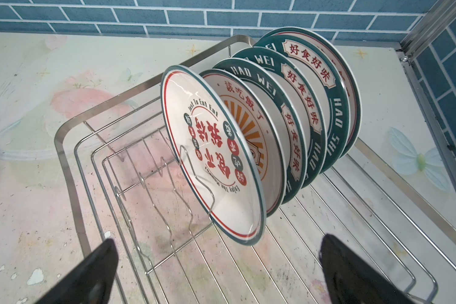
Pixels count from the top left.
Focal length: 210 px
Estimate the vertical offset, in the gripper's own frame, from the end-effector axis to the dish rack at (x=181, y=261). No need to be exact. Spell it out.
Eight inches down
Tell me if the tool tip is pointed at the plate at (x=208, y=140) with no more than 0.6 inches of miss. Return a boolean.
False
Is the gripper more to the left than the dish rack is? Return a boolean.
False
